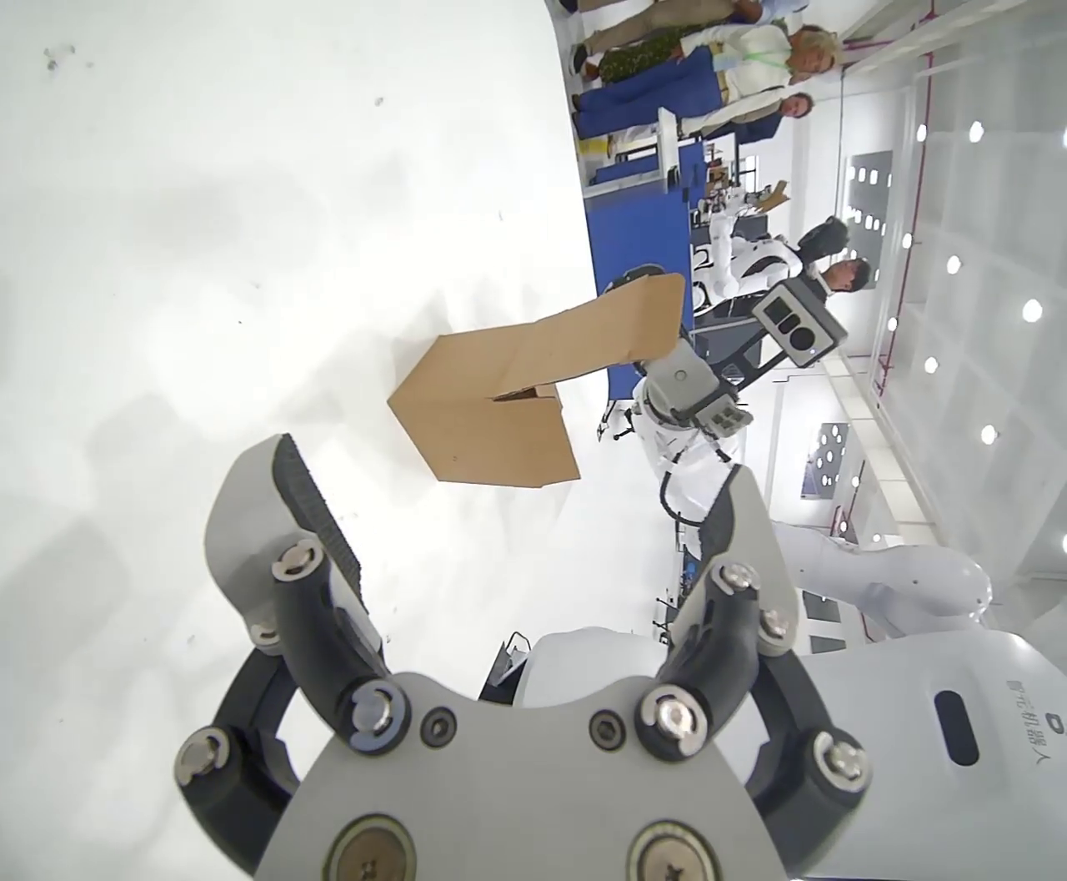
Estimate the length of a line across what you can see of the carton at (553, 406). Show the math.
Real size ~ 10.4 cm
Endpoints: (530, 323), (574, 479)
Apparent size = sqrt((574 - 530)**2 + (479 - 323)**2) = 162 px
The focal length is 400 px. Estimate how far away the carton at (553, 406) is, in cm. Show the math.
Depth = focal length * real size / apparent size = 400 * 10.4 / 162 = 25.7 cm
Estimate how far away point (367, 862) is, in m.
0.047
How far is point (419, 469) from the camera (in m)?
0.289
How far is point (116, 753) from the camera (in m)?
0.133
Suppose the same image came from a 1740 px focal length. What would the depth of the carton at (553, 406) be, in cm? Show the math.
Depth = focal length * real size / apparent size = 1740 * 10.4 / 162 = 111.7 cm
